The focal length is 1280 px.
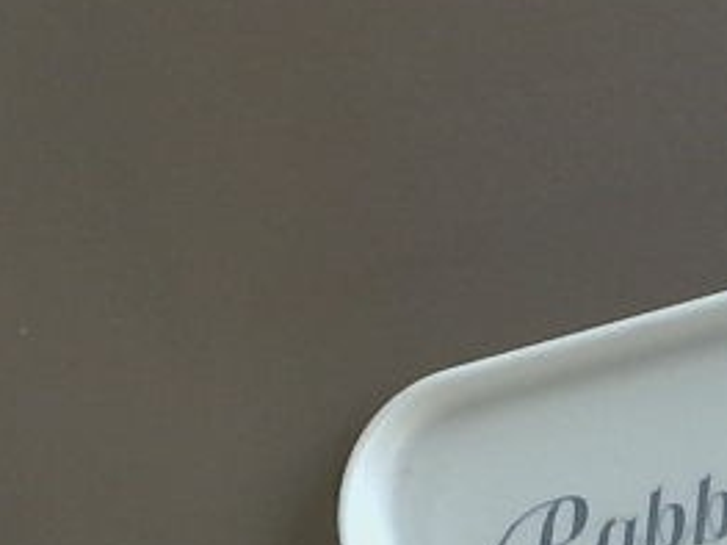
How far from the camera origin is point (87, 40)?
332mm

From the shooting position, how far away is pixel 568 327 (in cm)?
29.8

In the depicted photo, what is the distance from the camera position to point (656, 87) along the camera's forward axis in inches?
11.51

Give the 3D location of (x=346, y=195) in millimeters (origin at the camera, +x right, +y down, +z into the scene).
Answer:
(-4, -19, 313)

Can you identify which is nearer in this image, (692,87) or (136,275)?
(692,87)

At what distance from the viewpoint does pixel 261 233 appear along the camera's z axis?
1.046 feet

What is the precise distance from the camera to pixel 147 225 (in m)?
0.327

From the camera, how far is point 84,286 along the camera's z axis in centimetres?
33.2

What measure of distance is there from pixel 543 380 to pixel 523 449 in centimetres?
1.7

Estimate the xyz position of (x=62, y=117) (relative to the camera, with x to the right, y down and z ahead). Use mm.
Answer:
(-77, -40, 334)

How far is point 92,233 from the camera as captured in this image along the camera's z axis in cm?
33.1

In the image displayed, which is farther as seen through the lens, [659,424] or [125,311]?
[125,311]

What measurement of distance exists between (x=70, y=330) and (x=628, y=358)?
0.141m

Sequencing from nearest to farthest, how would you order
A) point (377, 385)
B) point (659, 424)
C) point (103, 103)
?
1. point (659, 424)
2. point (377, 385)
3. point (103, 103)

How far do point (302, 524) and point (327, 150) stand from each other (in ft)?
0.298

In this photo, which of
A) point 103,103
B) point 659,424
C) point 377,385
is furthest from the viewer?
point 103,103

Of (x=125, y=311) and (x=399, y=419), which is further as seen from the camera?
(x=125, y=311)

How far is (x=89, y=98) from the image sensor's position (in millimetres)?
332

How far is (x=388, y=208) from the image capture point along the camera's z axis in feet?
1.017

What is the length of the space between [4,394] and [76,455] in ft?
0.083

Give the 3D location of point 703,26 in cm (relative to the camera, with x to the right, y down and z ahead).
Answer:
(7.9, -5.7, 29.0)

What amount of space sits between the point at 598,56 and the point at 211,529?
14.9cm

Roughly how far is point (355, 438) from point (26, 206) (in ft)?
0.345
